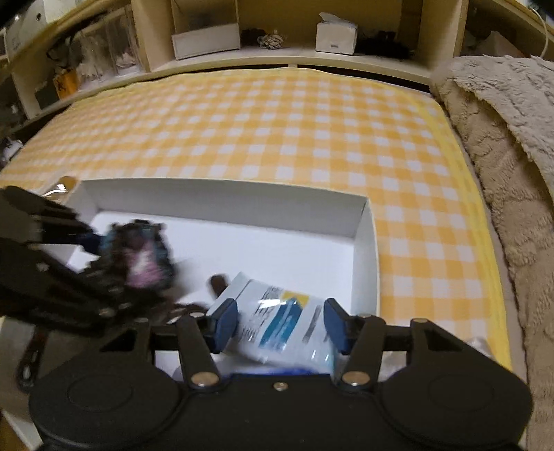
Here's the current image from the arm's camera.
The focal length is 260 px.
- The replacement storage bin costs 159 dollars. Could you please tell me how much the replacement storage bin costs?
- 159 dollars
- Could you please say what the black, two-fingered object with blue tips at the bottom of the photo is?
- It is a gripper, seen from its own wrist or hand-held camera.
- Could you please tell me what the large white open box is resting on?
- A checked tablecloth
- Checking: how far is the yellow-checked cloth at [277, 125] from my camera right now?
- about 12.7 in
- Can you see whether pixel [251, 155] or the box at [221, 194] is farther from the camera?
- pixel [251, 155]
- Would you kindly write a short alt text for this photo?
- A black robotic gripper reaches toward a small packet inside a white open box on a checked tablecloth.
